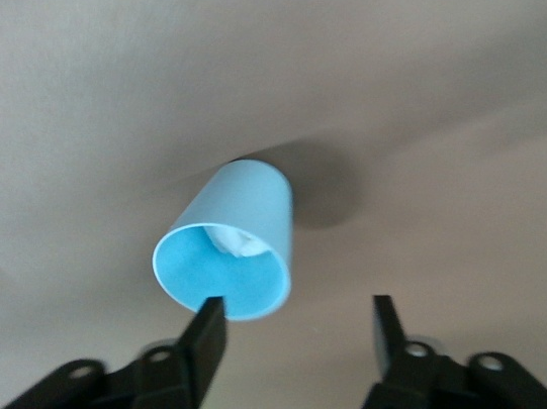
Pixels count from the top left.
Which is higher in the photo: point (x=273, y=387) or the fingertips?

In the photo, the fingertips appear higher than point (x=273, y=387).

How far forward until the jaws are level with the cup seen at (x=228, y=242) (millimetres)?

Something like 96 mm.

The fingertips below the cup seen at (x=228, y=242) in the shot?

Yes.

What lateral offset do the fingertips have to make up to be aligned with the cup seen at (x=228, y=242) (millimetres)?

Approximately 53 mm to the left.

